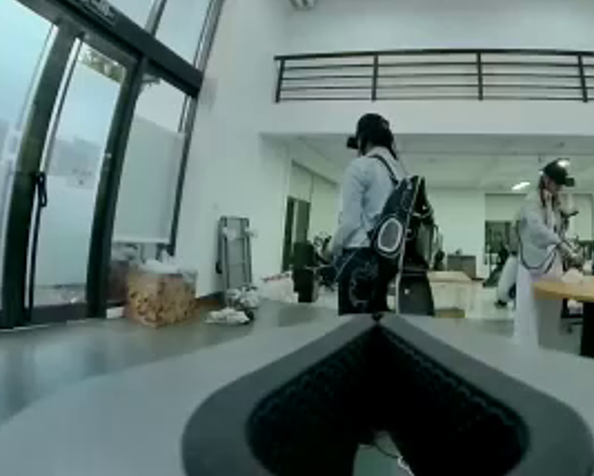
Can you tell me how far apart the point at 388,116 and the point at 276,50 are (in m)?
2.334

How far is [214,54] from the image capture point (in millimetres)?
4090

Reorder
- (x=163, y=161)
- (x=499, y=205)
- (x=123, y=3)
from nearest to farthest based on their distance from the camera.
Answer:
(x=123, y=3), (x=163, y=161), (x=499, y=205)

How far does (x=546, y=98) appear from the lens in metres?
3.725

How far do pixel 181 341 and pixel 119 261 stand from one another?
1125mm

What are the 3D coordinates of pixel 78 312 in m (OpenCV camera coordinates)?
(-2.007, 0.747, 3.059)

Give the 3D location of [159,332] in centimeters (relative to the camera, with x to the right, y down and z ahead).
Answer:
(-126.1, 88.3, 316.8)

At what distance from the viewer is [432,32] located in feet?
14.175

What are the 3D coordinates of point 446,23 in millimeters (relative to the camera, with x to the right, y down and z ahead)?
(2288, -3377, 4248)

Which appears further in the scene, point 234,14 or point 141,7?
point 234,14

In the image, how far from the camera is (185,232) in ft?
13.745

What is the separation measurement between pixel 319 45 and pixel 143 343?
16.012 ft

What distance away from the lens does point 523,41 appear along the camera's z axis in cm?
378.4

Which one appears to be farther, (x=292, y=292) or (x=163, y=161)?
(x=292, y=292)

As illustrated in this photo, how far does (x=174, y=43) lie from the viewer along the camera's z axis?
12.011 ft

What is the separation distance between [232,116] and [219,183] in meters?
0.935

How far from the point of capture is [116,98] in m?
3.070

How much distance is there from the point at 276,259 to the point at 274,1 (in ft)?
14.951

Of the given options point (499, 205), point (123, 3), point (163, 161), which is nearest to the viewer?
point (123, 3)

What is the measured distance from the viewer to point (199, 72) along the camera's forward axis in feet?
12.977

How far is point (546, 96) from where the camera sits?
3747 millimetres

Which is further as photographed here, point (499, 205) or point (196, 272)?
point (499, 205)

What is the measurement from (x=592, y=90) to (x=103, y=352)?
6.540 metres
